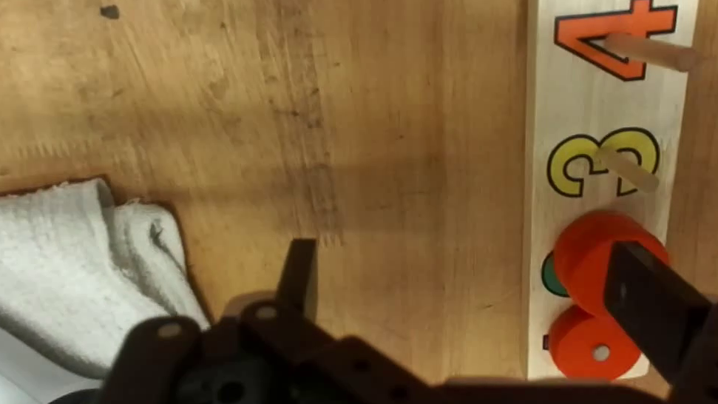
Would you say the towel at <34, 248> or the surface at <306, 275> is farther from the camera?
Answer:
Out of the towel at <34, 248> and the surface at <306, 275>, the one further from the camera is the towel at <34, 248>.
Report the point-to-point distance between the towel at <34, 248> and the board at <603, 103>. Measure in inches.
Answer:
The distance from the towel at <34, 248> to the board at <603, 103> is 8.5 inches.
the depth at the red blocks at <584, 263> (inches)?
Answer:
The distance between the camera and the red blocks at <584, 263> comes out to 7.6 inches.
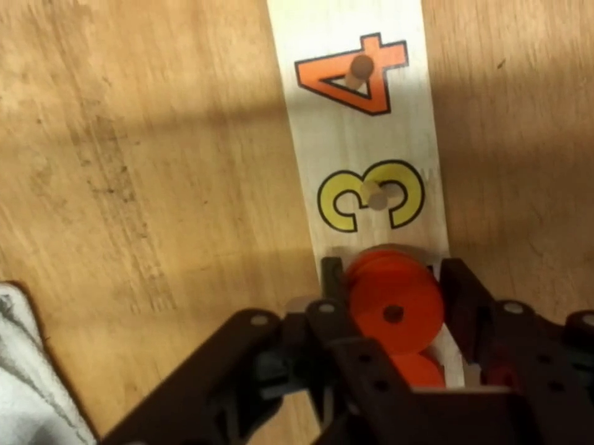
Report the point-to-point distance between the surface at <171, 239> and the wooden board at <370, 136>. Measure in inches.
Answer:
The distance from the surface at <171, 239> to the wooden board at <370, 136> is 3.8 inches.
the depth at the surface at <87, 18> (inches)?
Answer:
The distance between the camera and the surface at <87, 18> comes out to 7.2 inches.
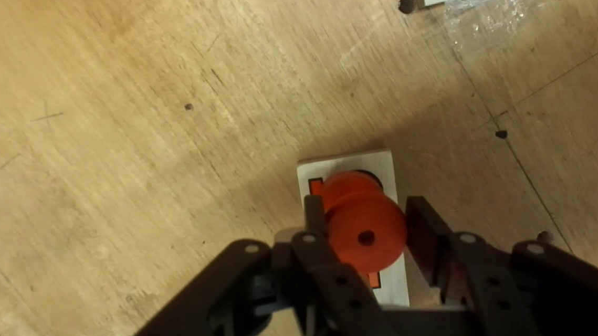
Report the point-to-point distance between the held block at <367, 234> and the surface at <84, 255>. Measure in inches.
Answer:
The distance from the held block at <367, 234> to the surface at <84, 255> is 7.2 inches.
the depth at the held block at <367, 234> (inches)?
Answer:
The distance between the camera and the held block at <367, 234> comes out to 6.6 inches.
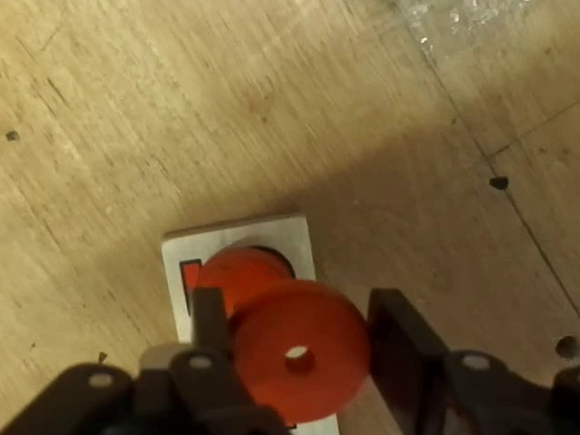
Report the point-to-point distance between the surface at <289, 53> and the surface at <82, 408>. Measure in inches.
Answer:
The distance from the surface at <289, 53> to the surface at <82, 408> is 6.6 inches.
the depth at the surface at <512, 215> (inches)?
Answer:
The distance between the camera and the surface at <512, 215> comes out to 10.3 inches.
